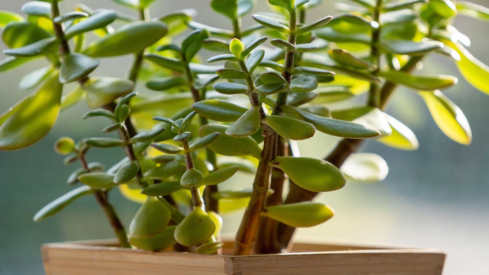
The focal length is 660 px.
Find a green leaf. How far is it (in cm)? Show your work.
Pixel: (333, 125)
Edges: (280, 108), (378, 134)
Apparent span = √((378 − 280)² + (134 − 108)²) = 101 px
Physical span ≈ 4.1 cm
Depth = focal length × physical span ÷ apparent span = 660 × 4.1 ÷ 101 = 26.8 cm
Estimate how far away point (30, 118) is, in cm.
31.7
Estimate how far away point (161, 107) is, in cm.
36.0
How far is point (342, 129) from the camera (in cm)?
26.2
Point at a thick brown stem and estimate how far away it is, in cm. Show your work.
Pixel: (339, 156)
Edges: (279, 239), (420, 55)
Apparent span = √((420 − 279)² + (239 − 55)²) = 232 px
Physical span ≈ 12.6 cm
Depth = focal length × physical span ÷ apparent span = 660 × 12.6 ÷ 232 = 35.8 cm
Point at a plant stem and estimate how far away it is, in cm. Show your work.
Pixel: (266, 153)
Edges: (245, 253), (290, 12)
Apparent span = √((290 − 245)² + (253 − 12)²) = 245 px
Physical span ≈ 11.2 cm
Depth = focal length × physical span ÷ apparent span = 660 × 11.2 ÷ 245 = 30.2 cm
